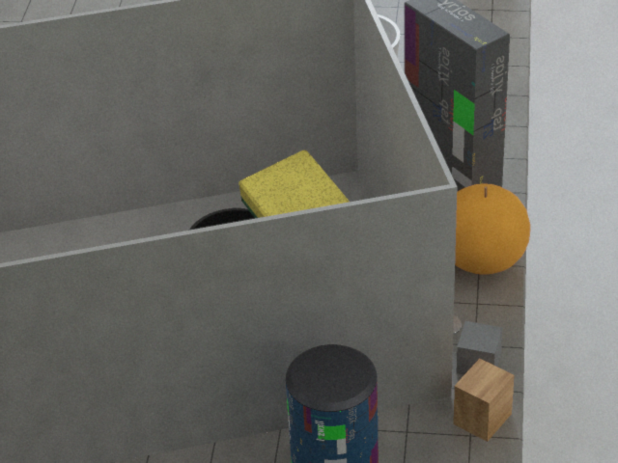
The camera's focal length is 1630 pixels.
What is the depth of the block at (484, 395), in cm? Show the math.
True span ~ 5.6 cm
Edges: (467, 431), (498, 368)
Span in pixels = sqrt((498 - 467)**2 + (431 - 368)**2) = 70 px
Distance = focal length * true span / span in pixels = 1630 * 5.6 / 70 = 130.4 cm
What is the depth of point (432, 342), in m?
1.270
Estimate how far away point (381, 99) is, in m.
1.362
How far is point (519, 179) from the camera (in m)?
1.517
